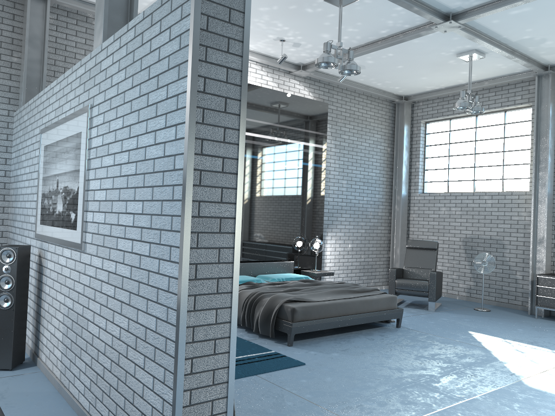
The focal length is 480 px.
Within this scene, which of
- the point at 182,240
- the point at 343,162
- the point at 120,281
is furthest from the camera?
the point at 343,162

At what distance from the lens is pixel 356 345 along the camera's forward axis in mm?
5337

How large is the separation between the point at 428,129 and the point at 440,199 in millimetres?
1545

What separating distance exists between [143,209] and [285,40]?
5.23 m

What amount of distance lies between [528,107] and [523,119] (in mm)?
222

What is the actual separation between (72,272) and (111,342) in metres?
0.94

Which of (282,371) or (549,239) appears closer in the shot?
(282,371)

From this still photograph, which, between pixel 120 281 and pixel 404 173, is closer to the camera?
pixel 120 281

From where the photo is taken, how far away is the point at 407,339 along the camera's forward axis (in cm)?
574

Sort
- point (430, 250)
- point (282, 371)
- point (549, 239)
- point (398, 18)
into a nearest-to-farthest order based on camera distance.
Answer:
point (282, 371)
point (398, 18)
point (549, 239)
point (430, 250)

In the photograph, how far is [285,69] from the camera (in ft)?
26.5

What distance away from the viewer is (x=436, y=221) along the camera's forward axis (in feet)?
31.1

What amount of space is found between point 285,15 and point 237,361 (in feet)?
14.1

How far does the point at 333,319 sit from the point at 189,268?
3.66 metres

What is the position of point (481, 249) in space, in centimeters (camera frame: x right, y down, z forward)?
(370, 75, 871)

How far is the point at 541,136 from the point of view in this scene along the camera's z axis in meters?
7.77

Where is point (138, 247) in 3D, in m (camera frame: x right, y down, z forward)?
(-0.74, 0.21, 2.57)

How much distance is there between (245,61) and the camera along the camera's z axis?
235 centimetres

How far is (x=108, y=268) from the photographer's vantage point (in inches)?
115

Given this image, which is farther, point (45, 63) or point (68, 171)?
point (45, 63)

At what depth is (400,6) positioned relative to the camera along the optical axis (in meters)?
5.54

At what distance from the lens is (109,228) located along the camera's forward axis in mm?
2945

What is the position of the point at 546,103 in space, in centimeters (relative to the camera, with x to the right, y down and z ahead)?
(433, -168, 774)
